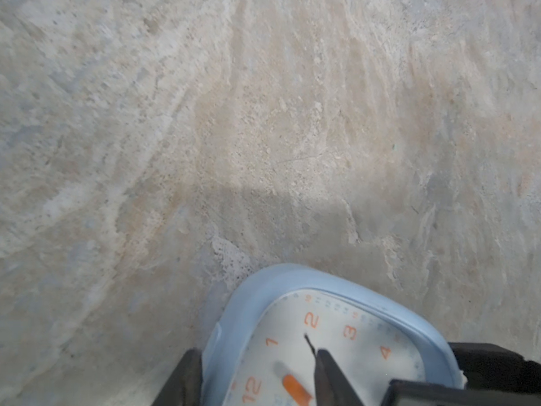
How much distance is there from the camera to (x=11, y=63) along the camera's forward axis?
9.9cm

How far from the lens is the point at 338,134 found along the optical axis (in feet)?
0.57

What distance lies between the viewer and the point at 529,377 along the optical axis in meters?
0.14

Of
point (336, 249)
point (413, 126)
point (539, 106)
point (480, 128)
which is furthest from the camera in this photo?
point (539, 106)

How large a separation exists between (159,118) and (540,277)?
36.0 centimetres

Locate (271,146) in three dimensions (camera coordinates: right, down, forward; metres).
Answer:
(0.000, -0.027, 0.150)

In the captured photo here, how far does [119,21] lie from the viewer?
117 mm

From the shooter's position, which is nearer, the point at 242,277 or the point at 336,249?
the point at 242,277

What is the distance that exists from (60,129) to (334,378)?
0.384 ft

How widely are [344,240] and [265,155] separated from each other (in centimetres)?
6.5

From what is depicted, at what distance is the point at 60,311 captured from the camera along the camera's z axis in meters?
0.10

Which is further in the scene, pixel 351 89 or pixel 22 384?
pixel 351 89

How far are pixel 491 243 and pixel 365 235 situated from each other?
0.14m

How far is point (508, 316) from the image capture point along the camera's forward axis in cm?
26.0

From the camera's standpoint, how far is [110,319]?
11.1 cm

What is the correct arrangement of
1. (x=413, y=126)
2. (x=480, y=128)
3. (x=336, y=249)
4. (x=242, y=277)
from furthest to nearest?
1. (x=480, y=128)
2. (x=413, y=126)
3. (x=336, y=249)
4. (x=242, y=277)

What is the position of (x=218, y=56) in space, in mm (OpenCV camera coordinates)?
(-25, -65, 139)

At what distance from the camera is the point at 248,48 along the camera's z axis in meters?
0.15

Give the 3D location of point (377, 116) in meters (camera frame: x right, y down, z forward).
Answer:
(0.068, -0.052, 0.192)

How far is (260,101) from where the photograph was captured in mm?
149

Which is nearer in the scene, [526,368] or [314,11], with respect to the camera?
[526,368]

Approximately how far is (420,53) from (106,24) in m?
0.21

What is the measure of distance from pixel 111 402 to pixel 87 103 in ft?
0.34
